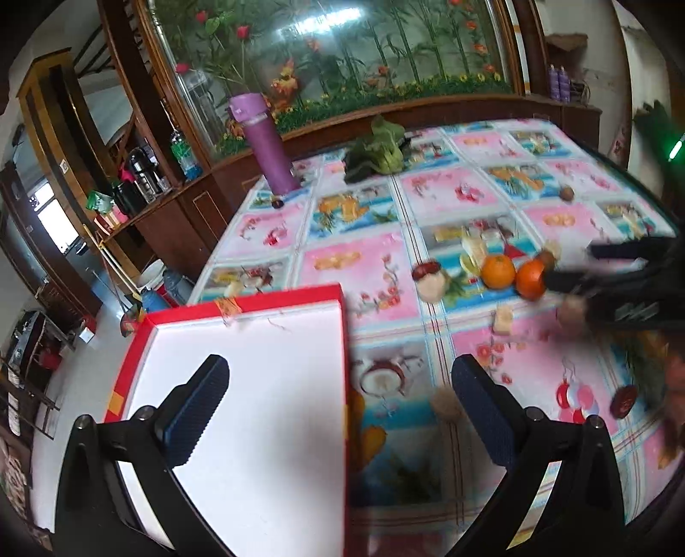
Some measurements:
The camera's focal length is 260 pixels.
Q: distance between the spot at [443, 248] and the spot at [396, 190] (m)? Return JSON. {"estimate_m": 0.159}
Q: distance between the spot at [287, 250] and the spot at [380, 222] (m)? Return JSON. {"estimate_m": 0.128}
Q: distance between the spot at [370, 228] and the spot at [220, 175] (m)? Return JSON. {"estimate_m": 1.258}
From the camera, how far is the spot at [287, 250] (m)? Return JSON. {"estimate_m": 0.349}
